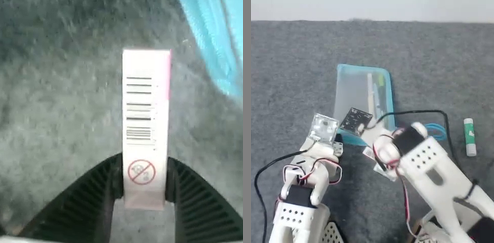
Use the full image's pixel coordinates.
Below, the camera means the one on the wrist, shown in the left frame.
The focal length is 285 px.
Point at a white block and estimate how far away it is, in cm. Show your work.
Position in the image: (146, 112)
Opposite edges: (122, 128), (167, 130)
Size in the image = √((167 - 122)² + (130 - 128)²) = 45 px
Physical size ≈ 1.7 cm
Distance = focal length · physical size / size in the image = 285 · 1.7 / 45 = 10.8 cm
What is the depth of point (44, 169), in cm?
20.8
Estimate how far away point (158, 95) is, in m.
0.10
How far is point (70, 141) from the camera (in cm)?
20.1
